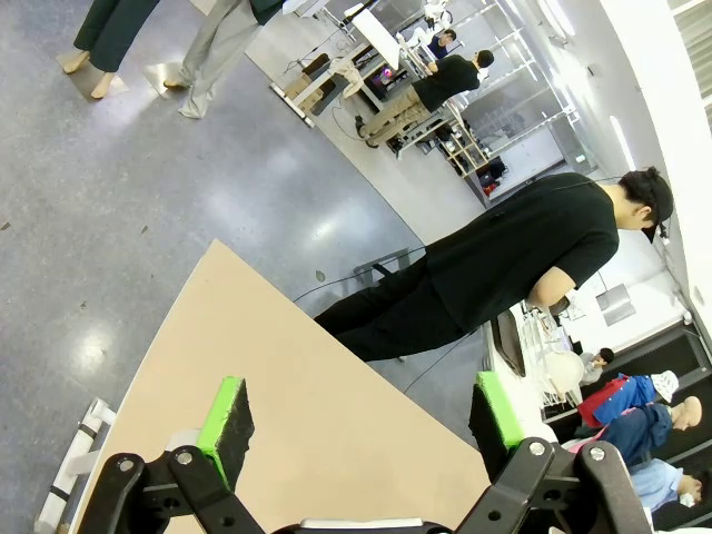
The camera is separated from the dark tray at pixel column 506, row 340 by 1.686 metres.
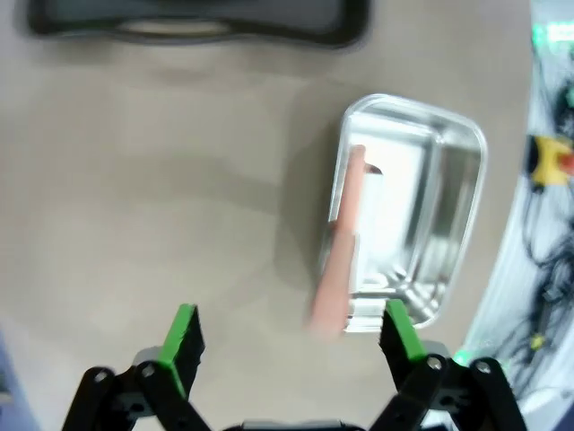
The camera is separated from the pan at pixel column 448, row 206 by 0.270 metres.
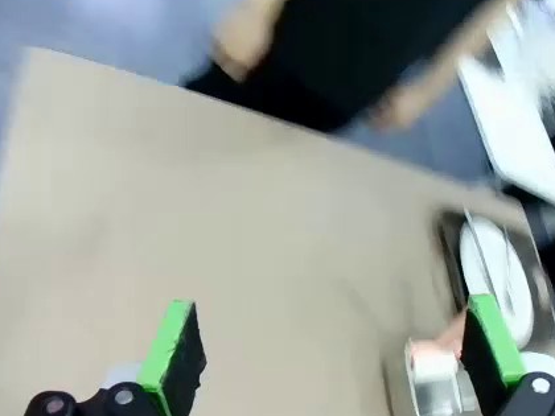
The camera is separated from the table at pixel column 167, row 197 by 0.566 metres.
